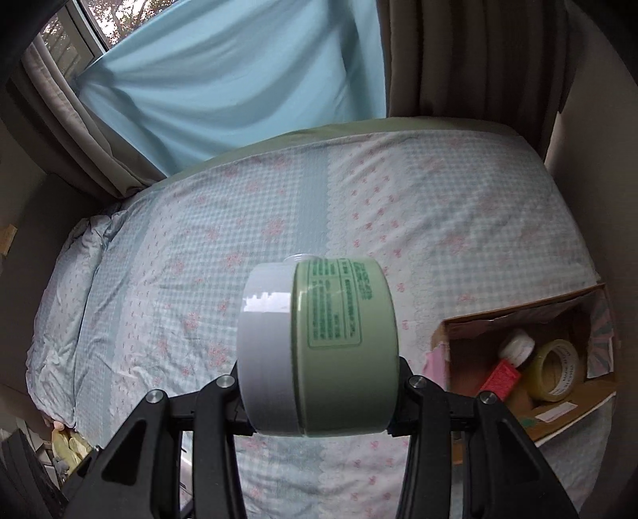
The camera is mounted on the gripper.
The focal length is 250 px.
Q1. Please compare the surface at (227, 175) and the surface at (209, 239) and say which is nearer to the camera.
A1. The surface at (209, 239)

Q2. Could you estimate how far the surface at (127, 213) is from the camera?
A2. 738 mm

Q3. ok so the surface at (173, 252) and the surface at (285, 406), which one is further away from the camera in this shot
A3. The surface at (173, 252)

Q4. Length of the straight line joining the surface at (310, 357) and the surface at (227, 175)?
A4. 687 mm

